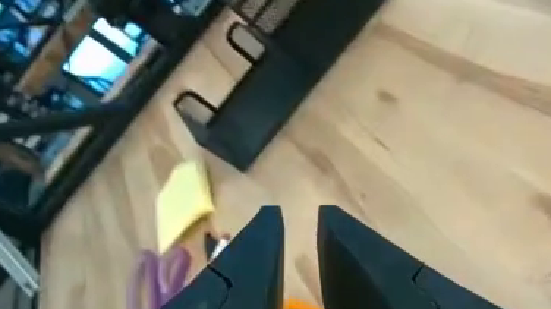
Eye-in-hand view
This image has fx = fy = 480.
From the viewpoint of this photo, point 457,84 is 30.3 cm away.
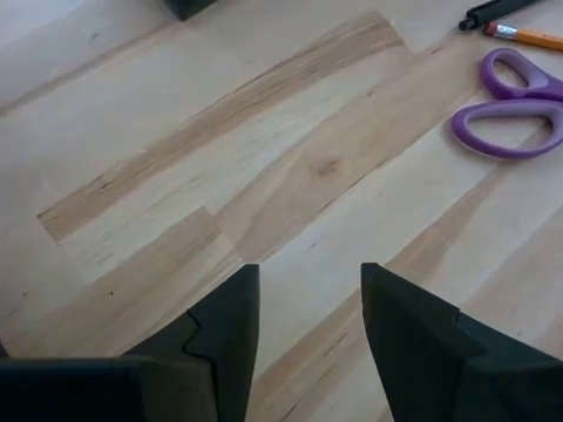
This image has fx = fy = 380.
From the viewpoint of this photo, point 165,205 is 20.1 cm away.
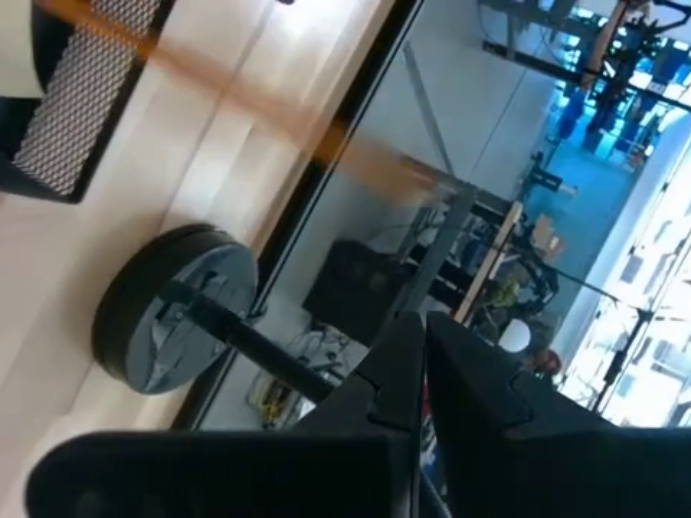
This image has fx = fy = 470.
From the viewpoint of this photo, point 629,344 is 339.1 cm away.
